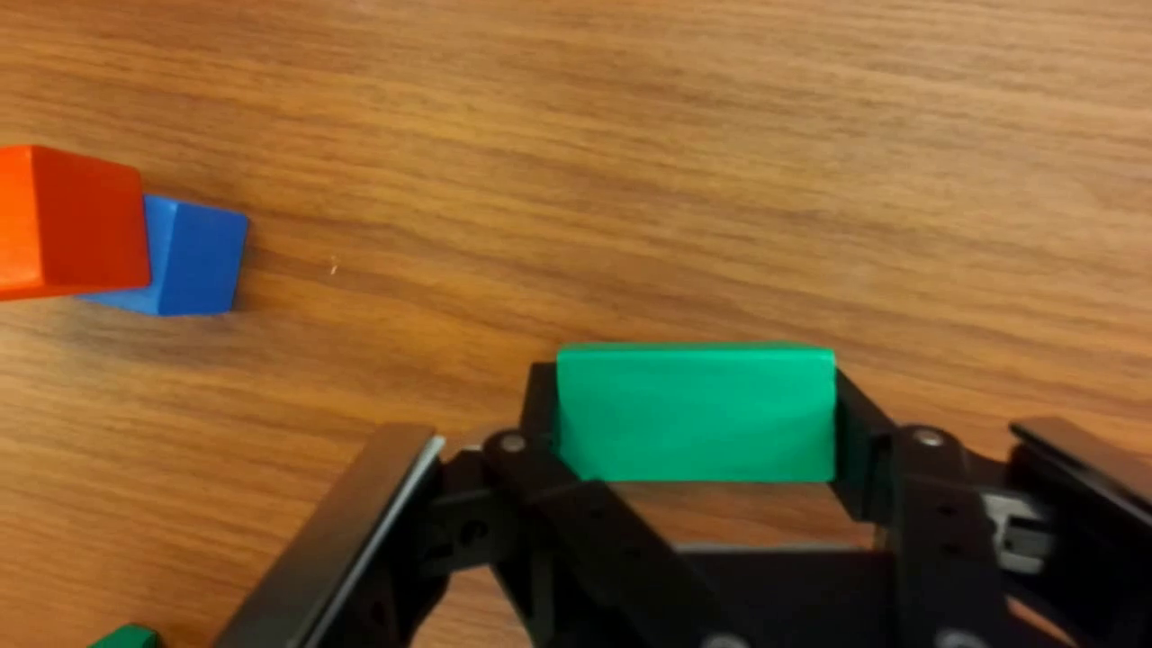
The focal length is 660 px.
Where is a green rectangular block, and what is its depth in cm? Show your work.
Pixel: (692, 404)
Endpoints: (696, 481), (697, 342)
Size in pixels = √((697 − 696)² + (481 − 342)²) = 139 px
Actual size ≈ 3.2 cm
Depth = focal length × actual size ÷ size in pixels = 660 × 3.2 ÷ 139 = 15.2 cm
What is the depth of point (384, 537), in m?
0.096
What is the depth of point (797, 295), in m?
0.176
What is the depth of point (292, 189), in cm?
19.3
